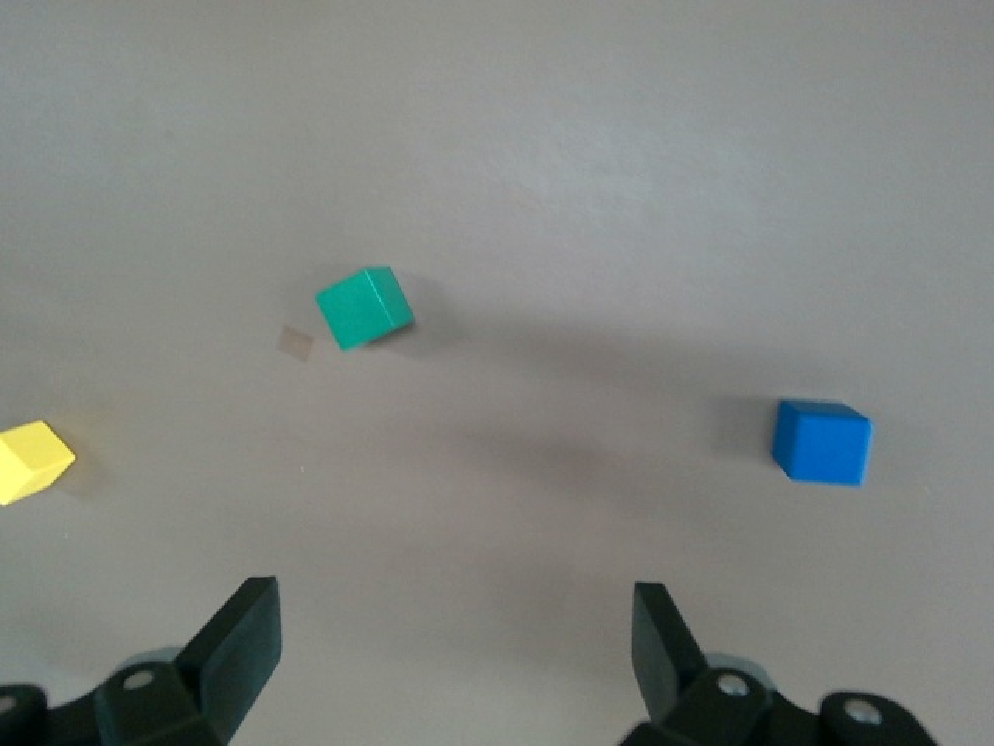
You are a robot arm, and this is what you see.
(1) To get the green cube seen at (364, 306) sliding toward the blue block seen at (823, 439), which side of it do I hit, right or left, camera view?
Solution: left
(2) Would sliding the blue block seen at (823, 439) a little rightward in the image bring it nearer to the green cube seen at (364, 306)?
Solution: no
